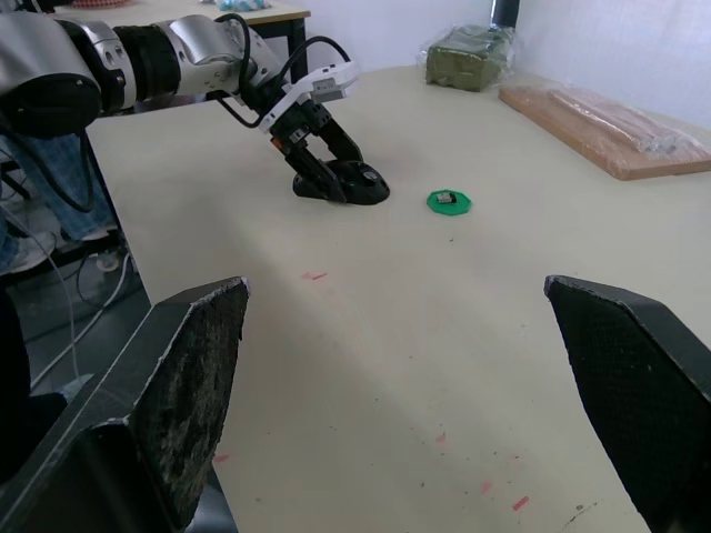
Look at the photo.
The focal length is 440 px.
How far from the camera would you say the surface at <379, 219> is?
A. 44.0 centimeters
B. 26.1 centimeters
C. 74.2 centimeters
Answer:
A
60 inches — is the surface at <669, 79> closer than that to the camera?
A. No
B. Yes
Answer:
B
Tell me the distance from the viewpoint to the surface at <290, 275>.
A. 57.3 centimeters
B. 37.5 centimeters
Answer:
B
